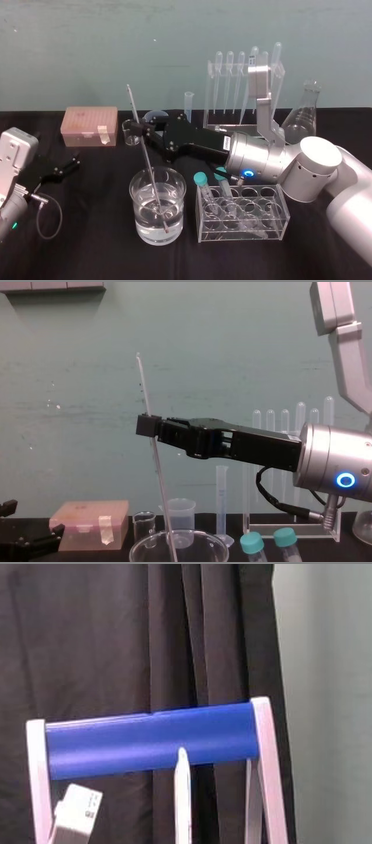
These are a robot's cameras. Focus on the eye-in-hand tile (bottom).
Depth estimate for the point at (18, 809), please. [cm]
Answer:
125.6
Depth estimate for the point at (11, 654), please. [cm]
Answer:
122.2
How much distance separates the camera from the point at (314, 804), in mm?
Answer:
1326
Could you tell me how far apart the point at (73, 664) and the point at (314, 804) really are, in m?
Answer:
0.769
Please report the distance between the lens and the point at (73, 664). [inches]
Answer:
47.6
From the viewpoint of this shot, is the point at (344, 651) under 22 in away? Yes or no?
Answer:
no
